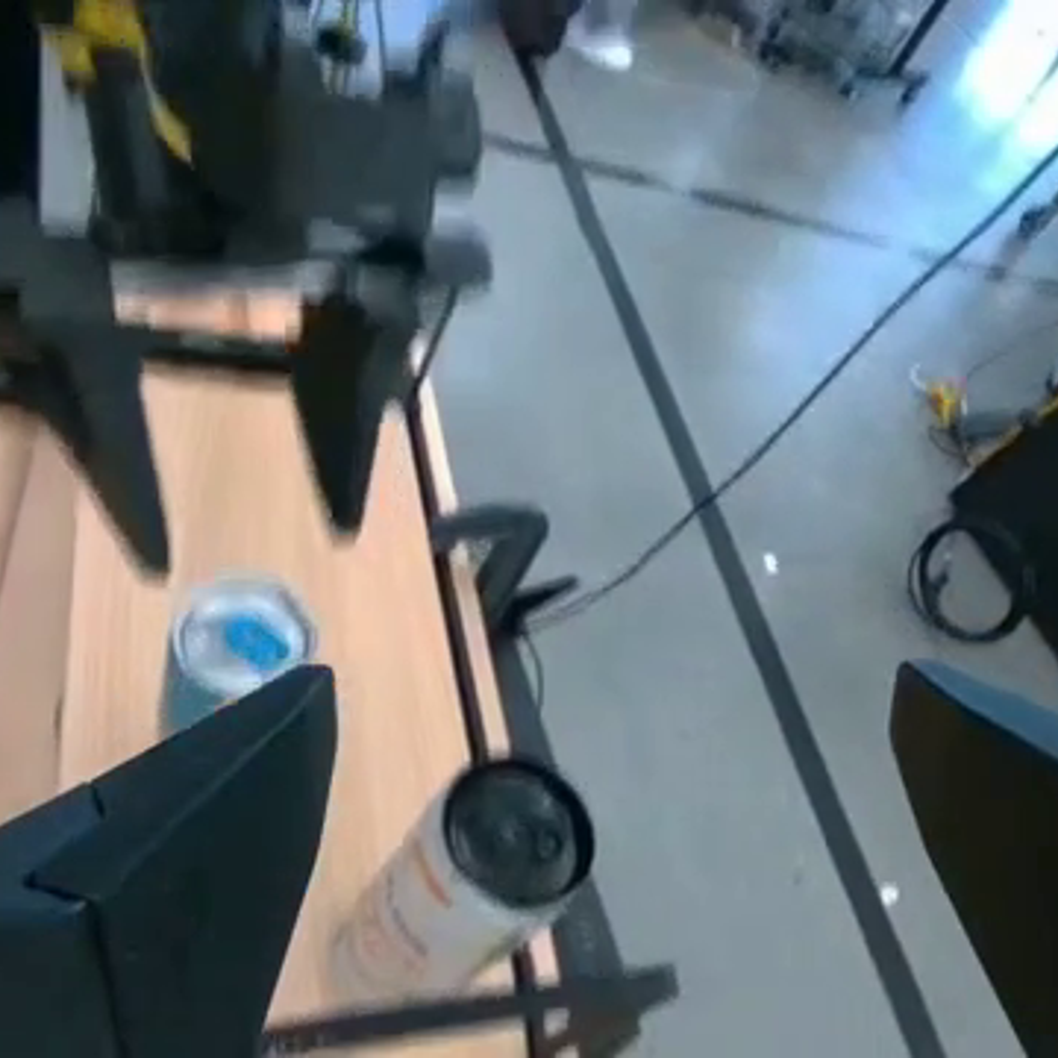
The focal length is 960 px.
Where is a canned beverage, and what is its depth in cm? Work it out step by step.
Pixel: (239, 627)
Edges: (165, 672), (294, 603)
Span in pixels = √((294 - 165)² + (672 - 603)²) = 146 px
Physical span ≈ 5.1 cm
Distance from the camera = focal length · physical span / span in pixels = 960 · 5.1 / 146 = 33.5 cm
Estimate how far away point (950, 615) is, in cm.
218.8
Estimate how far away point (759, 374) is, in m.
2.561
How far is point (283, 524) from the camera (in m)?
0.549
